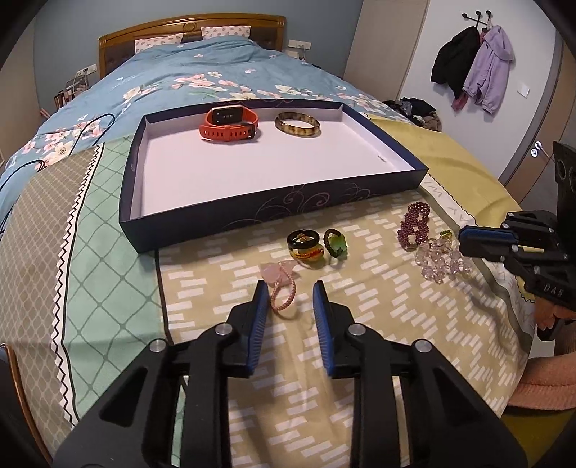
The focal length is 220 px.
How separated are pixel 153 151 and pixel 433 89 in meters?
2.019

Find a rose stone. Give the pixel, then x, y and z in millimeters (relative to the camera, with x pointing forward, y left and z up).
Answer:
(283,295), at (130, 4, -38)

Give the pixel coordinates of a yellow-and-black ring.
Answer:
[306,247]

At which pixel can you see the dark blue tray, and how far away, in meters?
[274, 212], 0.160 meters

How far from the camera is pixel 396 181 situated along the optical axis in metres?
0.202

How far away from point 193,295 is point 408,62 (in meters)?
2.277

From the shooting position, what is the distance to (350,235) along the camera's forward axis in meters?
0.172

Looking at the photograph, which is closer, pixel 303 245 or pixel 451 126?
pixel 303 245

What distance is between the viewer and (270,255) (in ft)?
0.485

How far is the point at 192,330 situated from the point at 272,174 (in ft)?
0.493

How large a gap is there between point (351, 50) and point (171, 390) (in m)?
2.929

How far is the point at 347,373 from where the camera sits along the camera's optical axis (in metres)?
0.063

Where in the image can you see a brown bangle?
(297, 124)

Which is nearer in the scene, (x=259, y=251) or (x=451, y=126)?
(x=259, y=251)

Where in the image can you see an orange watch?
(229,124)

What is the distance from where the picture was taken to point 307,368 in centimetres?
10.4

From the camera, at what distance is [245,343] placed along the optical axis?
75mm

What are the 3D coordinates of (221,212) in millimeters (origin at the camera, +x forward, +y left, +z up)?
(136, 44, 13)

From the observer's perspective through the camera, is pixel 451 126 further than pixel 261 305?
Yes

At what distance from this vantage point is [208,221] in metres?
0.137

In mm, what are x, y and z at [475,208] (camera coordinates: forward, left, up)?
(248, -281, 35)

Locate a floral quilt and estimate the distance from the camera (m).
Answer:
(202, 79), 0.564 m

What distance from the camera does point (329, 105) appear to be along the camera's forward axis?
0.307 m
